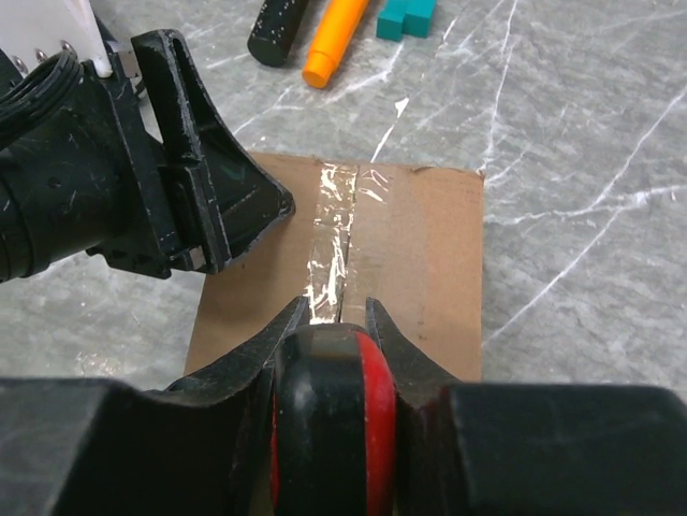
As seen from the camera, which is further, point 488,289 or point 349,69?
point 349,69

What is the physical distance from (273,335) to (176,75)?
0.377 feet

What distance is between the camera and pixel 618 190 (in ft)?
1.249

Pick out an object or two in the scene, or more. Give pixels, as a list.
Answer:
- clear tape strip (335, 231)

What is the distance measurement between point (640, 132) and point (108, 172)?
1.469ft

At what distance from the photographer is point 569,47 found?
0.429m

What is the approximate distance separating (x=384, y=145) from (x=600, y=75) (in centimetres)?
23.4

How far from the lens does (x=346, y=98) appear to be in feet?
1.339

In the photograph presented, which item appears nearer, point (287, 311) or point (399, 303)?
point (287, 311)

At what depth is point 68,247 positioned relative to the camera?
15.9 centimetres

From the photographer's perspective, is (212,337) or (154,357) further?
(154,357)

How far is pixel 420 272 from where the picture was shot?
9.72 inches

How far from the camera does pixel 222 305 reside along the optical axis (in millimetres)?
242

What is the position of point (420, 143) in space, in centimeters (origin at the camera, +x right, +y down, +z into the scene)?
(6.4, -10.4, 39.3)

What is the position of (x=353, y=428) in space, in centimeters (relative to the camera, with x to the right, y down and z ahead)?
(0.0, 2.9, 7.0)

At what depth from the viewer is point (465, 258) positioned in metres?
0.249

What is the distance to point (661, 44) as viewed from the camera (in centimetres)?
43.1

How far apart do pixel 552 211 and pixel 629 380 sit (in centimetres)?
15.0
